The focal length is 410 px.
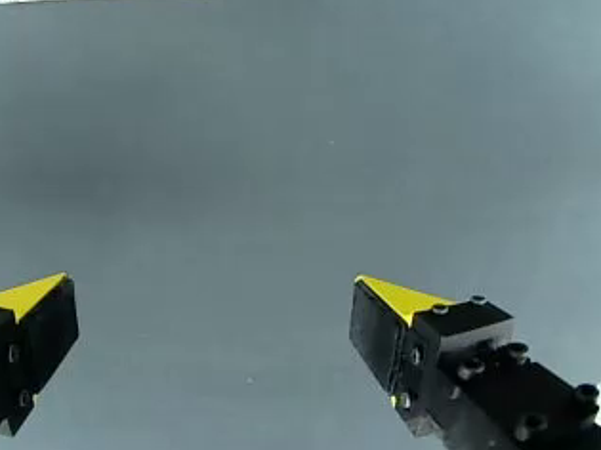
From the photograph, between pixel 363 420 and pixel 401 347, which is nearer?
pixel 401 347

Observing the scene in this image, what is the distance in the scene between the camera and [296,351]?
361mm

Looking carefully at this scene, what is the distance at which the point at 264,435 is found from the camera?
38.1 centimetres

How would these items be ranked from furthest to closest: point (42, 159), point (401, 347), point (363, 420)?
point (363, 420) > point (42, 159) > point (401, 347)

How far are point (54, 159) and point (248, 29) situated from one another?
190 millimetres

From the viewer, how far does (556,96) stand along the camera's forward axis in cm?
36.8

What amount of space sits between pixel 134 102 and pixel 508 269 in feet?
1.317

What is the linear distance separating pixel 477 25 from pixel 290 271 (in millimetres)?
286

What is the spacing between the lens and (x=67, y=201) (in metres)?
0.287

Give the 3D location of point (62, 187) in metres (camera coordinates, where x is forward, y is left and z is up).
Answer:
(0.283, 0.189, 0.024)

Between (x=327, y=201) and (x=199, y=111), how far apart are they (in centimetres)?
12.5

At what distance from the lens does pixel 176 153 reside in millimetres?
297

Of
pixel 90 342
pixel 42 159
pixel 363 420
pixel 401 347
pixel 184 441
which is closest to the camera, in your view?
pixel 401 347

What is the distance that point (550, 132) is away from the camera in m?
0.374

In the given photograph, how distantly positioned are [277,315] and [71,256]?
18.2cm

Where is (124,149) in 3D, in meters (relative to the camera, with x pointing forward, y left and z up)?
(0.287, 0.135, 0.056)

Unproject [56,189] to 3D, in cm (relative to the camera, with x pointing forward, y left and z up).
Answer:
(28.2, 19.5, 2.3)

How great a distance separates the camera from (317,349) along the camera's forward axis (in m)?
0.365

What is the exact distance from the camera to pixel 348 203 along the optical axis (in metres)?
0.336

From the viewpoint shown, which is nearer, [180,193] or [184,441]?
[180,193]

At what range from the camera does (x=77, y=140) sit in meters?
0.277

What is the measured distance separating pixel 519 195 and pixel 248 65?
0.301 metres

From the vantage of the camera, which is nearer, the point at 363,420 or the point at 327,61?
the point at 327,61
